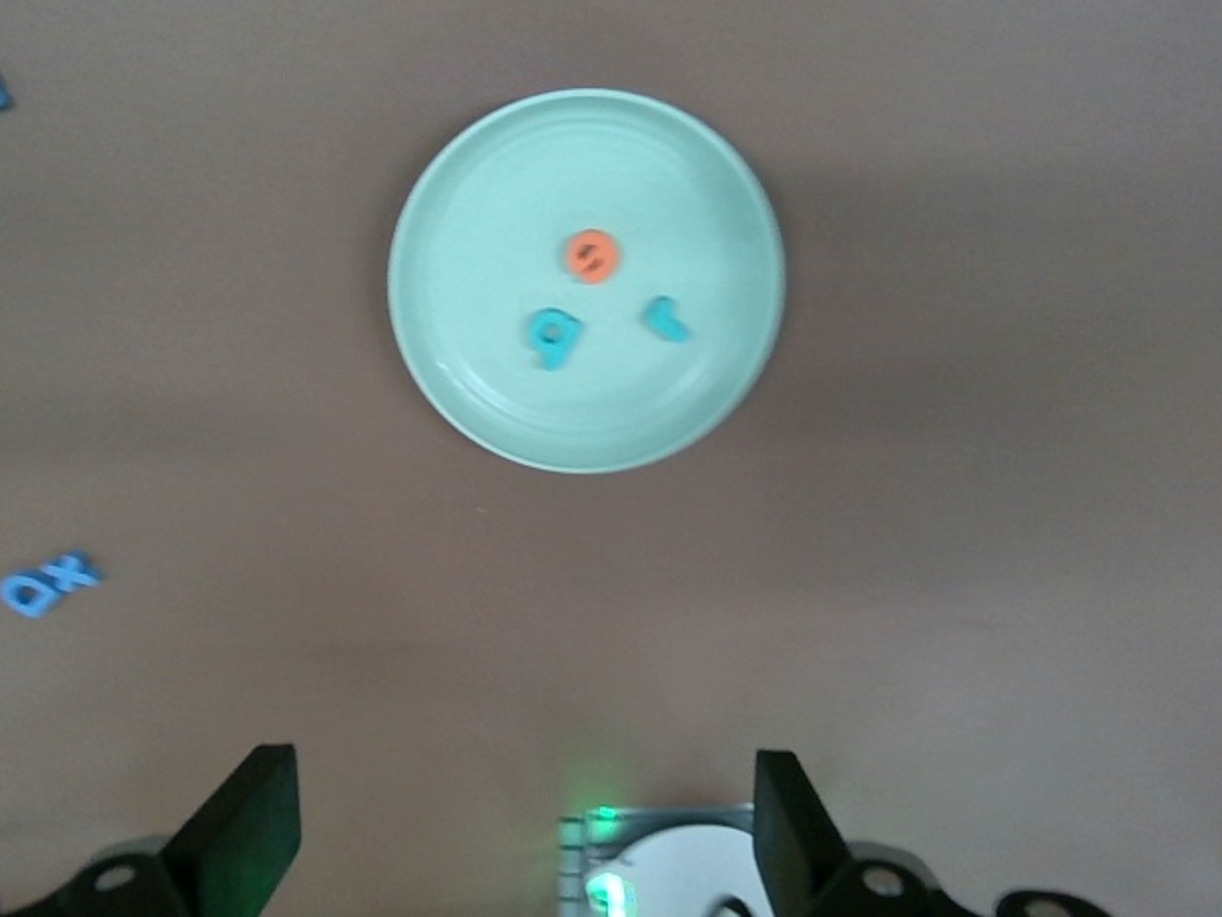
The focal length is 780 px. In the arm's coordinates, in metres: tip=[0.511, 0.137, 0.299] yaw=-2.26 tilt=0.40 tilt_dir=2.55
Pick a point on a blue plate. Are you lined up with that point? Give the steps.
Blue plate: pixel (564, 372)
Going straight down, the gripper lands at: (534, 330)
Error right in the picture: about 0.016 m
Error up in the picture: about -0.027 m
Picture right, in the arm's axes = (cos(yaw), sin(yaw)) = (cos(-2.26), sin(-2.26)) = (-0.636, -0.772)
Picture up, in the arm's axes = (-sin(yaw), cos(yaw)) = (0.772, -0.636)
Move = error right * picture right + error up * picture up = 0.016 * (-0.636, -0.772) + (-0.027) * (0.772, -0.636) = (-0.031, 0.005) m
Target = tip + move = (0.511, 0.137) + (-0.031, 0.005) = (0.480, 0.142) m
Distance to move = sqrt((-0.031)^2 + 0.005^2) = 0.031 m
Lined up (within 0.02 m)? 0.031 >= 0.02, so no
